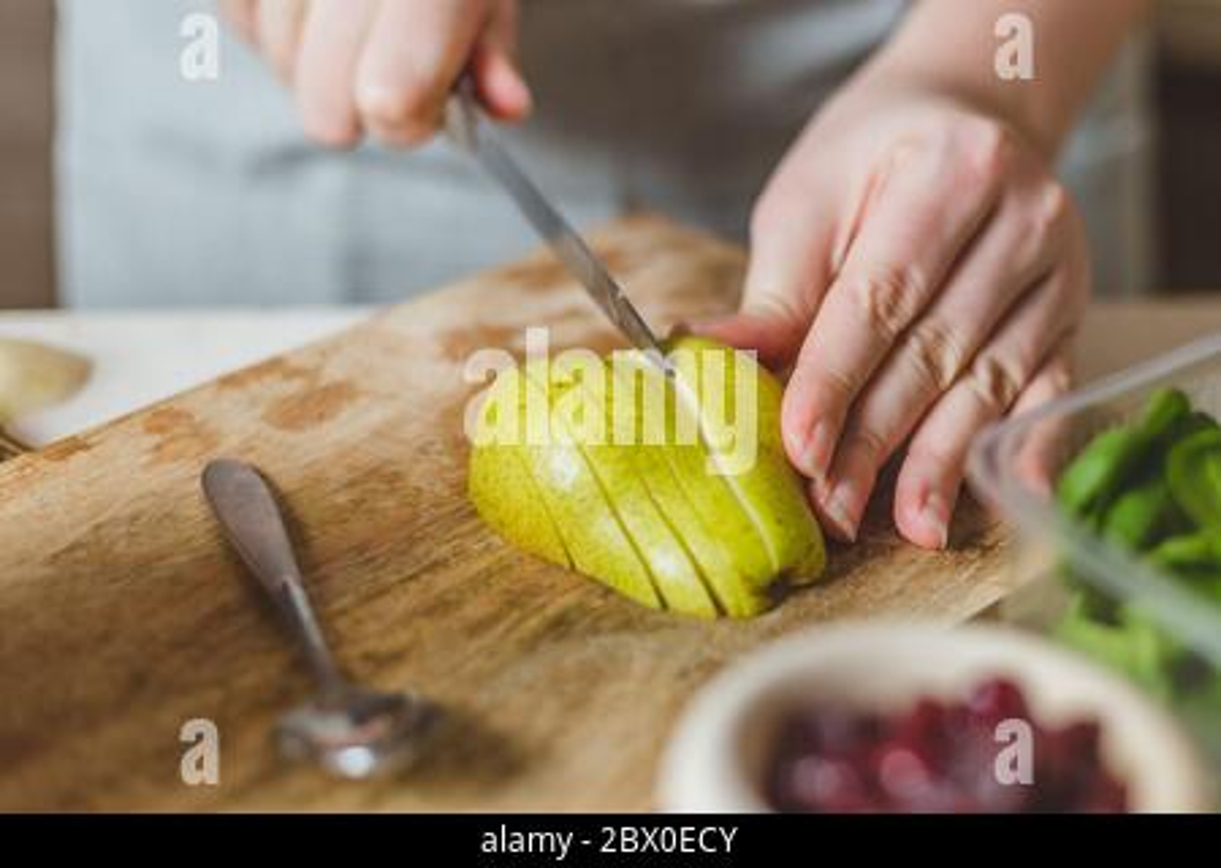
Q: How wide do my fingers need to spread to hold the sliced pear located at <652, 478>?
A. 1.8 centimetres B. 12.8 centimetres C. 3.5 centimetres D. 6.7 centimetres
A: D. 6.7 centimetres
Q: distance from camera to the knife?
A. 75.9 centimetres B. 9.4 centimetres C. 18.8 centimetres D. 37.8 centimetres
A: A. 75.9 centimetres
